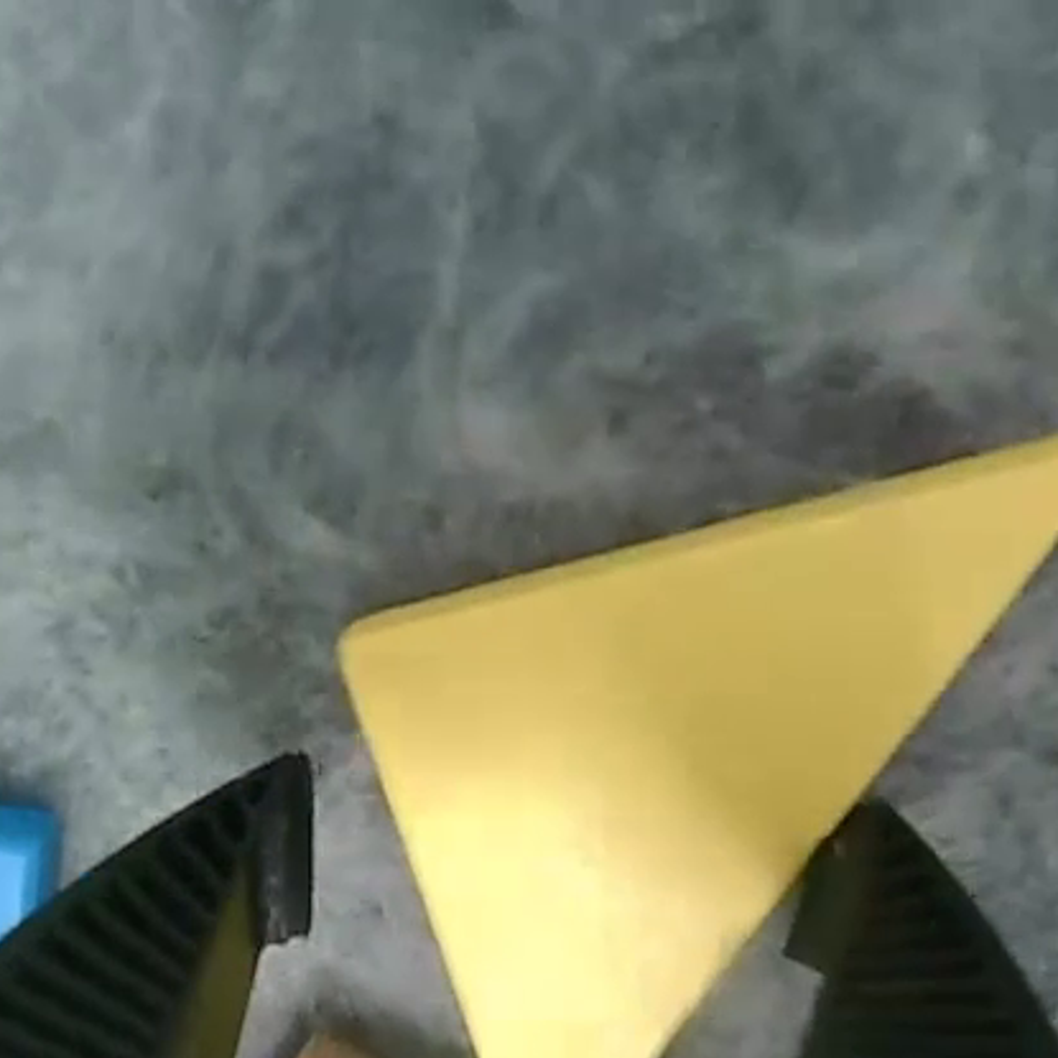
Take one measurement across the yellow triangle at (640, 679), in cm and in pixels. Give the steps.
Actual span ~ 3.9 cm
Endpoints: (511, 579), (831, 827)
Apparent span = sqrt((831 - 511)**2 + (827 - 579)**2) = 405 px
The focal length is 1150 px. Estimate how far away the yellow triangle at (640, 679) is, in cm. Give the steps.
Distance = focal length * actual span / apparent span = 1150 * 3.9 / 405 = 11.1 cm
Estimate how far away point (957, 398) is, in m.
0.104
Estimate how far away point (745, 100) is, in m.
0.098
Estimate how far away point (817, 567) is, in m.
0.101
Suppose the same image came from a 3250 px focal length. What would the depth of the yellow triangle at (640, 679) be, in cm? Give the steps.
Distance = focal length * actual span / apparent span = 3250 * 3.9 / 405 = 31.3 cm
